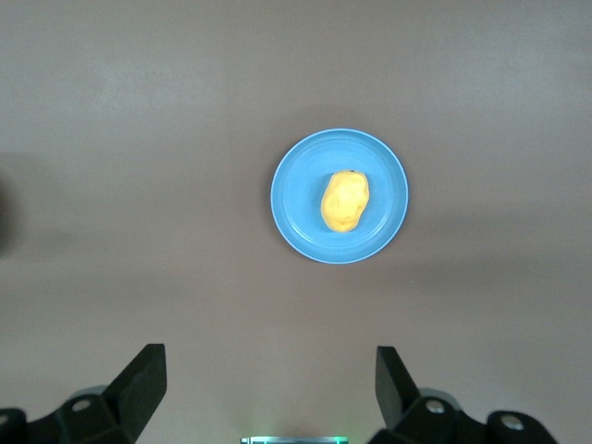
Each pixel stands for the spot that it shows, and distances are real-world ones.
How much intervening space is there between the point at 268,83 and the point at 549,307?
21.97 inches

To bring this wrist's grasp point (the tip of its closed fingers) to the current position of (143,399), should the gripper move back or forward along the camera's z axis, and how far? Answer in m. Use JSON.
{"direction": "back", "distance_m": 0.036}

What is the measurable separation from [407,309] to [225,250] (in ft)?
1.001

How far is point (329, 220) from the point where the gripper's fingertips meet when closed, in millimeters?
353

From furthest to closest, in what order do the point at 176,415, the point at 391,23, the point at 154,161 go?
the point at 176,415, the point at 154,161, the point at 391,23

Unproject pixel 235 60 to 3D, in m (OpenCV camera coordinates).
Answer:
(-0.088, -0.228, 0.499)

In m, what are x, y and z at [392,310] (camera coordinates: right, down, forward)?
(0.152, 0.140, 0.574)

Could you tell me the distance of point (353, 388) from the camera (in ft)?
1.987

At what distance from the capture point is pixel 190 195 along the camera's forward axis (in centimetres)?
54.3

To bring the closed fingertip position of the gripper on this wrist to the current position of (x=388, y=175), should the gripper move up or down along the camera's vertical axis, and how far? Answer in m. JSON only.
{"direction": "up", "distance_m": 0.130}

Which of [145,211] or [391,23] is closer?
[391,23]

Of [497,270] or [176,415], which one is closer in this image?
[497,270]

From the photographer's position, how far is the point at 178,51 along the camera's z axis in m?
0.498

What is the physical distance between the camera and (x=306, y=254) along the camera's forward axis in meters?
0.539

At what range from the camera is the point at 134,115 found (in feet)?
1.703

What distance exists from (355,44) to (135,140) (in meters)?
0.345

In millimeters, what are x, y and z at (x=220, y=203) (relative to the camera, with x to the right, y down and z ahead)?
(-118, -31, 544)

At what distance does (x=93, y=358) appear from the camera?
608 millimetres

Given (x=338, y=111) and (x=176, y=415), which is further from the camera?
(x=176, y=415)

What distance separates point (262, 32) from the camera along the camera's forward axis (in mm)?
490

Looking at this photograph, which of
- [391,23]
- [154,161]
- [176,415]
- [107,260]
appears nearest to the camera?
[391,23]

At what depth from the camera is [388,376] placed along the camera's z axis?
0.128 metres

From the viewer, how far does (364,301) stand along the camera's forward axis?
572mm

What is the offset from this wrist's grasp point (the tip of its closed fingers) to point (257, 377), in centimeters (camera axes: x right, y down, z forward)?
(-5.8, 20.3, 44.3)

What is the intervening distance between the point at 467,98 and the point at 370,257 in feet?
0.879

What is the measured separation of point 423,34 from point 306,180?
25.5cm

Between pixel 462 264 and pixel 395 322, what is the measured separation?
0.141 meters
